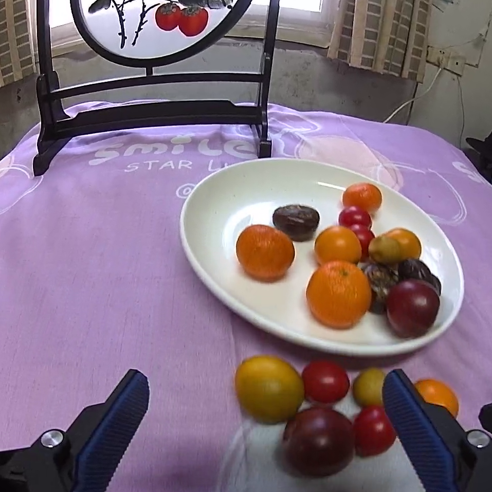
Input: The small yellow fruit near (x=368, y=386) stays where it is. Does the white oval plate near (x=218, y=208) need to be moved left or right to reach it?
Output: right
Input: If you start at the white oval plate near (x=218, y=208) and move toward the dark plum in the picture, do you go down or up?
Output: down
Input: In this image, would the orange near (x=439, y=396) be right or left of the dark plum?
Output: right
Input: Would a person carrying the yellow-green fruit near (x=268, y=388) over to the small yellow fruit near (x=368, y=386) have to move it toward the right or the left side of the photo?
Output: right
Input: With the gripper fingers opening to 7.2 cm, is the yellow-green fruit near (x=268, y=388) too wide to fit between them?
Output: No
